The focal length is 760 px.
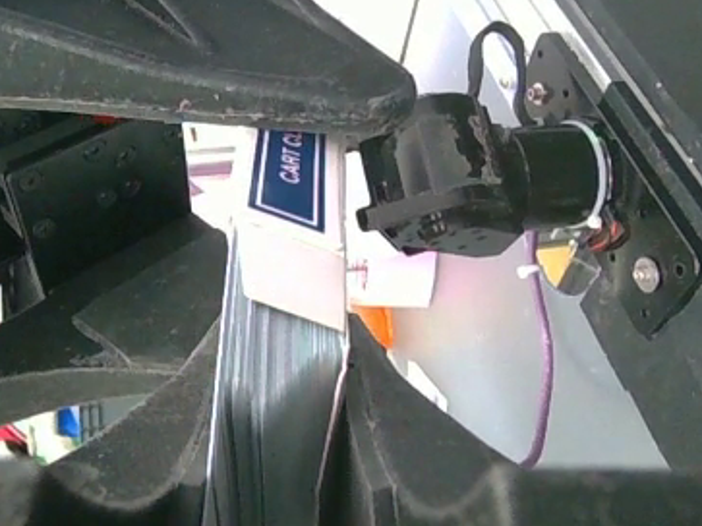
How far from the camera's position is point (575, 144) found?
43.9cm

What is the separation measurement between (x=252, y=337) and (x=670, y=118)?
1.177ft

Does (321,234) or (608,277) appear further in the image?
(608,277)

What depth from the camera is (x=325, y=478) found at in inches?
4.28

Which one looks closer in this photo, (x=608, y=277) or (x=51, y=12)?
(x=51, y=12)

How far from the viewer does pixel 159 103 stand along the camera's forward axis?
0.13m

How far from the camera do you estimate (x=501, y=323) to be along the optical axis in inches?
24.46

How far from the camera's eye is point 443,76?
0.68m

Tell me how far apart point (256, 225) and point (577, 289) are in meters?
0.42

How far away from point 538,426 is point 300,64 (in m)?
0.47

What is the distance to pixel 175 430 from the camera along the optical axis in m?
0.09

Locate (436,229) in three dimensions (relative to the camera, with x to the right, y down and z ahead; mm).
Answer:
(44, -18, 405)

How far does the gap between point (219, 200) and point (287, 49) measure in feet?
1.10

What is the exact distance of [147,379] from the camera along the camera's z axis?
17.8 centimetres

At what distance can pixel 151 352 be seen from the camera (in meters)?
0.18

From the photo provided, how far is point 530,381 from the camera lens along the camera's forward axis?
586 millimetres

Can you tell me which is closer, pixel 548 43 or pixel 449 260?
pixel 548 43

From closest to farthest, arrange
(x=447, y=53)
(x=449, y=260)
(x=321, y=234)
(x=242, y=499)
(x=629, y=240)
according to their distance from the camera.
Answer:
(x=242, y=499), (x=321, y=234), (x=629, y=240), (x=447, y=53), (x=449, y=260)

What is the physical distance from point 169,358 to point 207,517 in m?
0.11

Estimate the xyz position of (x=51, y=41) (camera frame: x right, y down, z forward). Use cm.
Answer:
(-4.9, -3.6, 11.9)

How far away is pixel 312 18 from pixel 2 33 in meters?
0.05

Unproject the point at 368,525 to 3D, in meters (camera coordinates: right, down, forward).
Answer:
(0.001, 0.024, 0.070)

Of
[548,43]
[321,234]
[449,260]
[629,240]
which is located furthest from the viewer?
[449,260]
